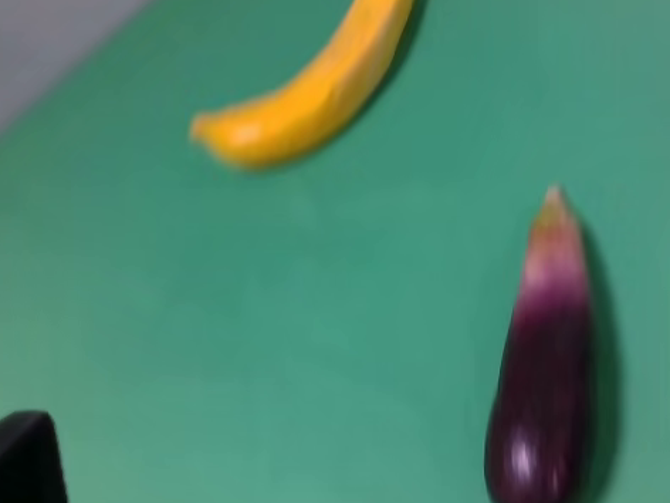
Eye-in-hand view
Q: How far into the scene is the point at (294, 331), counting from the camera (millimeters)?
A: 454 millimeters
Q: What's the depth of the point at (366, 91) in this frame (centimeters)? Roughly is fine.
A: 52 centimeters
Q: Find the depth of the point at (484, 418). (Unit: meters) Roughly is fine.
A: 0.40 meters
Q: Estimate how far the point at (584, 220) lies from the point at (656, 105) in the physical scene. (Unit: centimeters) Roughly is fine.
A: 8 centimeters
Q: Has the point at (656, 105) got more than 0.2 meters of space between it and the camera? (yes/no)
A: Yes
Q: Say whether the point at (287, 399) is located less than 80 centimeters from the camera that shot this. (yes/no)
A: Yes
